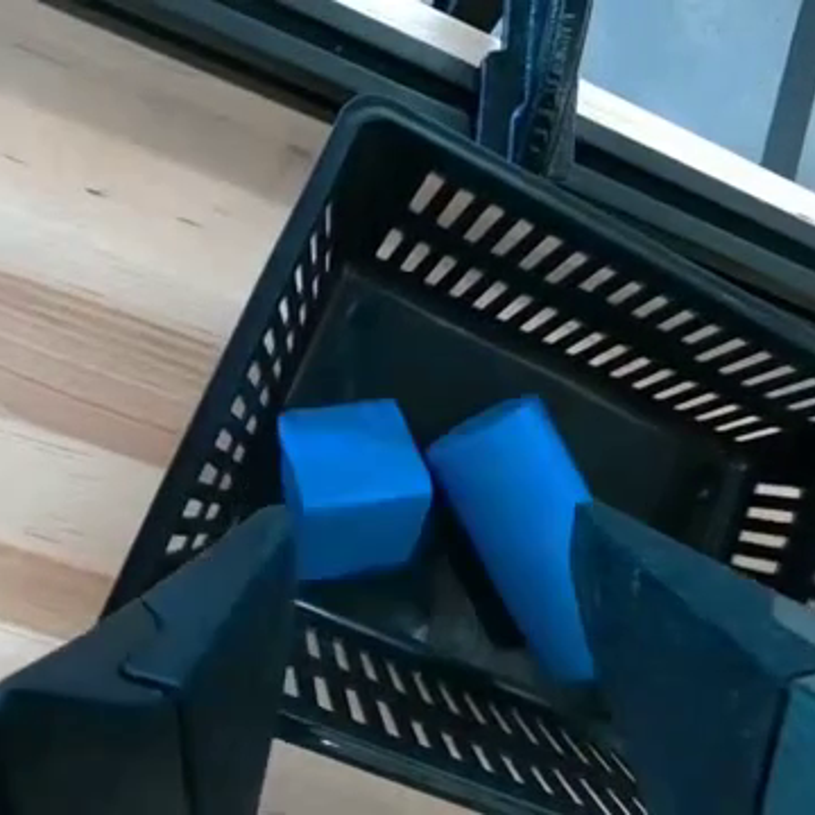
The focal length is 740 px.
the black slotted bin @ [766, 490] left or right of hand: right
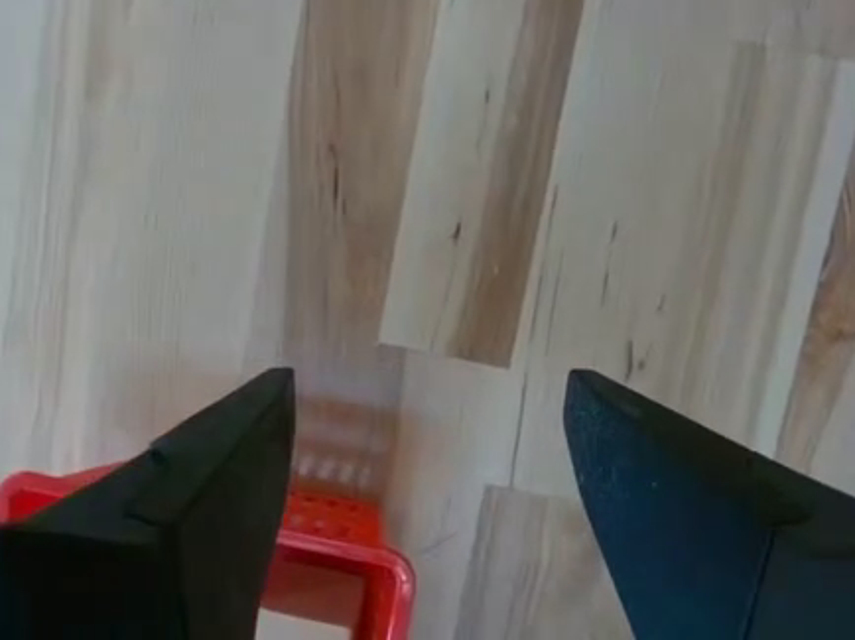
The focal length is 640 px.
the red bin @ [322, 526] left or right of hand: left
